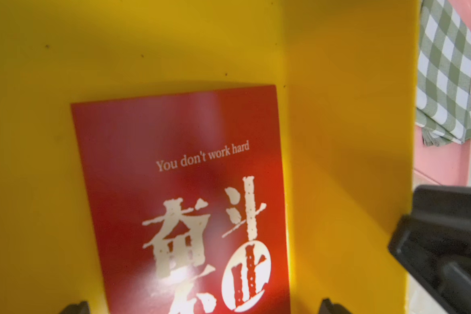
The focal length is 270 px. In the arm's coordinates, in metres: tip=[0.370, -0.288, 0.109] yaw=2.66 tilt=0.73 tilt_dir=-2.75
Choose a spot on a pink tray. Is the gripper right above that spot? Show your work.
Pink tray: at (442, 164)
Going straight down, the gripper lands at: (184, 300)
Gap right in the picture ≈ 0.431 m
Gap up in the picture ≈ 0.061 m
Picture right, in the arm's axes = (cos(yaw), sin(yaw)) = (cos(2.66), sin(2.66)) = (-0.886, 0.463)
Picture up, in the arm's axes = (-sin(yaw), cos(yaw)) = (-0.463, -0.886)
Move = gap right × picture right + gap up × picture up = 0.431 × (-0.886, 0.463) + 0.061 × (-0.463, -0.886) = (-0.410, 0.146) m
Target = tip + move = (0.370, -0.288) + (-0.410, 0.146) = (-0.040, -0.142) m
Length of the move = √((-0.410)² + 0.146²) = 0.435 m
Lined up (within 0.02 m)? 0.435 ≥ 0.02, so no
